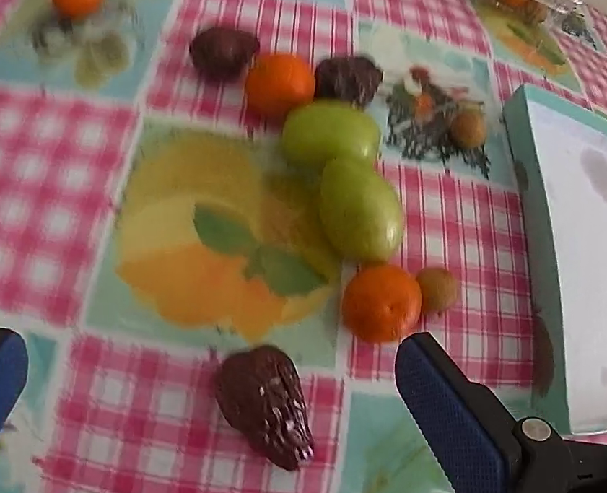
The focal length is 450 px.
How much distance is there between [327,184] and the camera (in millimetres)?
202

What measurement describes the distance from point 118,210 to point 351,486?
6.75 inches

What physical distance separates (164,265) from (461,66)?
26.4 centimetres

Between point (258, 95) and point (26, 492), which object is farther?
point (258, 95)

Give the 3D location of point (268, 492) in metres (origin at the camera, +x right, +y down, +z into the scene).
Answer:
(-0.010, 0.106, 0.171)

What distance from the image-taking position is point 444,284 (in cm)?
20.9

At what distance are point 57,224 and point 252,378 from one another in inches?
4.65

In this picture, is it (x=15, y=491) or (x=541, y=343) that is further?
(x=541, y=343)

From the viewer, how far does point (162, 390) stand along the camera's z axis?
0.578 feet

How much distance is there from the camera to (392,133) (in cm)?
26.6

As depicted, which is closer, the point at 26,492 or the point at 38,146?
the point at 26,492

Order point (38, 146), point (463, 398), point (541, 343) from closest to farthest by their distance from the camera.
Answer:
point (463, 398), point (38, 146), point (541, 343)

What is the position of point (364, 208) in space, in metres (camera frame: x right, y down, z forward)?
(0.028, -0.016, 0.196)

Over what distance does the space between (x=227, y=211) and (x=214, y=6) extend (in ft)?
0.52

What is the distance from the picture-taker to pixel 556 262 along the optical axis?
8.76 inches

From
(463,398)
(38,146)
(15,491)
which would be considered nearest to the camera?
(463,398)

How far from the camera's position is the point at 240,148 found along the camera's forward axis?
0.23 m

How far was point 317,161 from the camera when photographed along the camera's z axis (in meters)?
0.21

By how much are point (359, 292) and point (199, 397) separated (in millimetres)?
82

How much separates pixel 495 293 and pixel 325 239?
0.11m

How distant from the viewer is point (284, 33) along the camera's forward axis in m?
0.28

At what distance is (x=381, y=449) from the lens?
192mm

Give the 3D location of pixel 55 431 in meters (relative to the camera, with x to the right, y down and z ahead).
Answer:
(-0.100, 0.082, 0.155)
